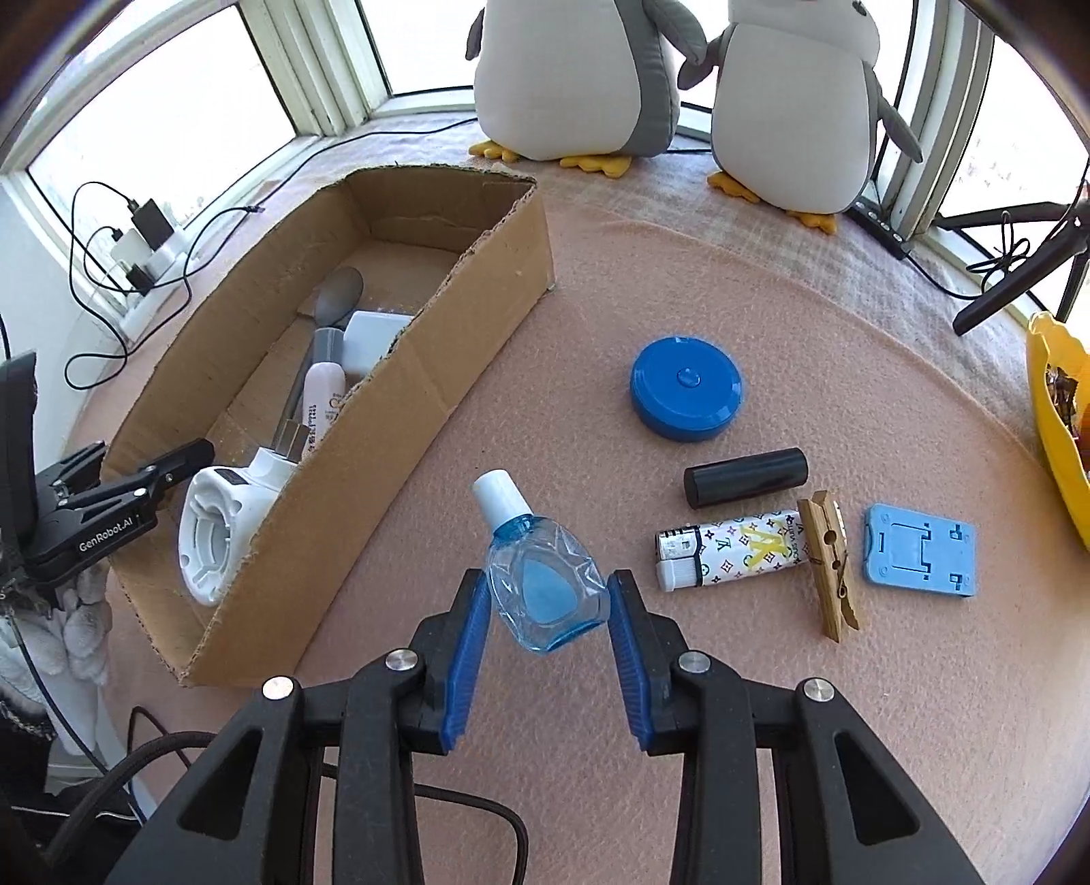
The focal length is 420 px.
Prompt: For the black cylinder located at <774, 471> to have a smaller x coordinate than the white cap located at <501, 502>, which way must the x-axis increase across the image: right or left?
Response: left

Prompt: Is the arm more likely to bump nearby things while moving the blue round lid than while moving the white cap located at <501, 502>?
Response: yes

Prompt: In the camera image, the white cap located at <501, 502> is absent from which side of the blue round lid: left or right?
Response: right

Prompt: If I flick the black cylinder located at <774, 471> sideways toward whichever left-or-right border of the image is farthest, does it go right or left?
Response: left

